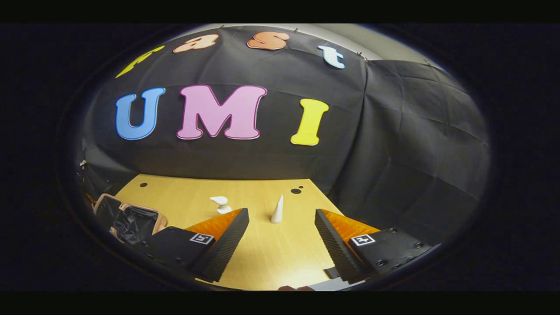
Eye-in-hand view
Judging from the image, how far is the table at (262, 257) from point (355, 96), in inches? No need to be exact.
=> 38
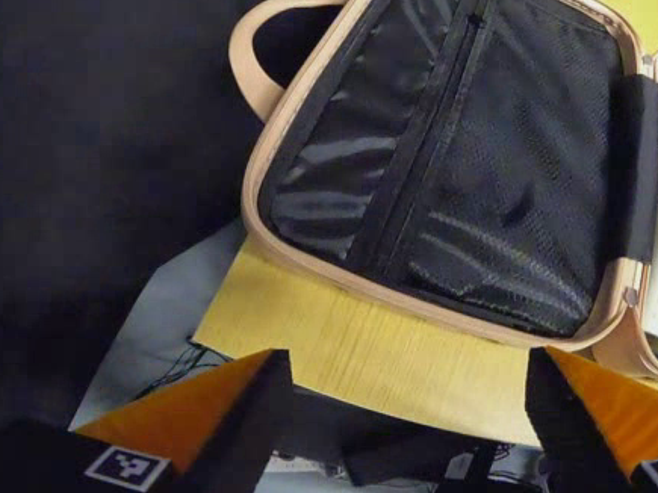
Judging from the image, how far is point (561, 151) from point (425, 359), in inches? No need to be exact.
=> 7
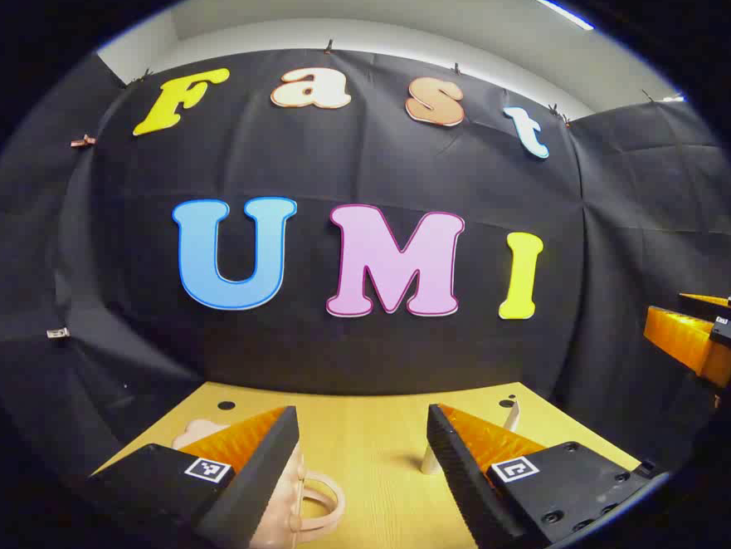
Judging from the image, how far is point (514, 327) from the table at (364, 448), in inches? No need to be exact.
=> 22
